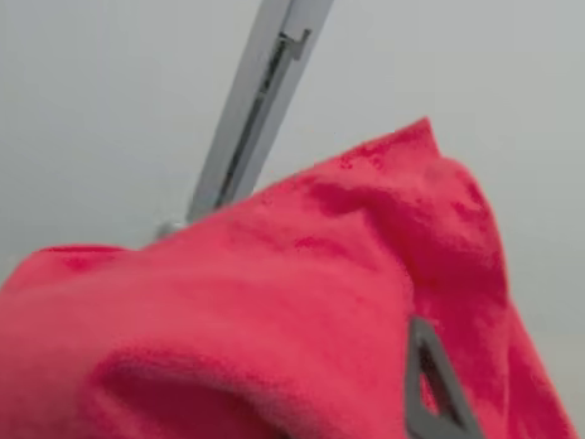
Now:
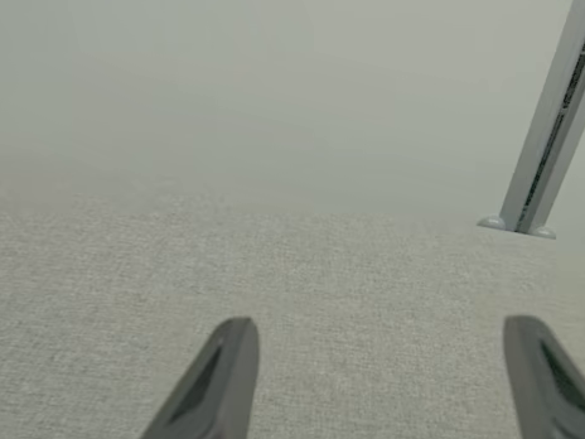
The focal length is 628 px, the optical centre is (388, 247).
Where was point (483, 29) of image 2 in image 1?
[157, 14]
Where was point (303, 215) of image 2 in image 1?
out of view
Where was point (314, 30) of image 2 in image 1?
out of view
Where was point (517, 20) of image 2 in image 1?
[199, 9]
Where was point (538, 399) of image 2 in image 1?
on the gripper
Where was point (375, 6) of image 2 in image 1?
out of view
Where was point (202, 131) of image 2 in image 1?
out of view
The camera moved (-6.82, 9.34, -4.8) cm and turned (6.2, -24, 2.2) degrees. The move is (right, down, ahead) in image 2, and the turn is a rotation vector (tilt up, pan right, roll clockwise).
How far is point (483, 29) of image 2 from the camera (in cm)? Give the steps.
In image 1: (157, 14)
Lens distortion: small
Without the rotation = (157, 14) rotated by (-6.2, 24, -2.2) degrees = (426, 104)
Disparity in y = 104 − 29 = 75 px
Pixels from centre = 104 − 247 = -143 px
Depth = (focal length × move down − pixels from centre × move ahead) / disparity = (628 × 9.34 − (-143) × (-4.8)) / 75 = (5865.52 − 686.4) / 75 = 5179.12 / 75 = 69.1 cm
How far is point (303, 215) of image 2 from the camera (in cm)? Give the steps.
In image 1: out of view, so can't triangulate
Estimated depth ≈ 40.7 cm
